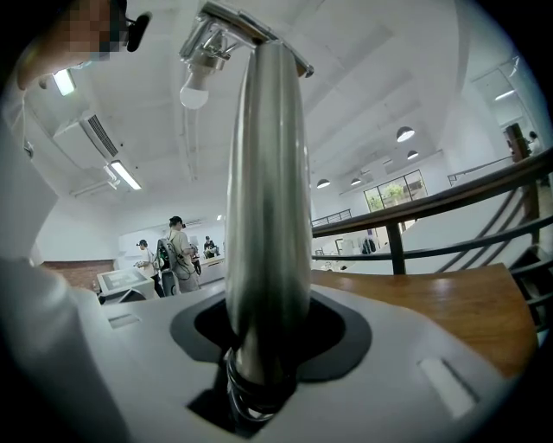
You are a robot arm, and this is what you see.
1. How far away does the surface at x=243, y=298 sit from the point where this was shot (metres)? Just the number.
0.064
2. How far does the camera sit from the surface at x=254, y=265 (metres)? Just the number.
0.064
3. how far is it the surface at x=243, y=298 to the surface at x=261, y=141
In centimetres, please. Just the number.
8.6
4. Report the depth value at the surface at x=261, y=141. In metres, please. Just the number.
0.065
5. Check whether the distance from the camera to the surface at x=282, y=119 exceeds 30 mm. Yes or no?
Yes
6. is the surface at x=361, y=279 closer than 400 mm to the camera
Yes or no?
No
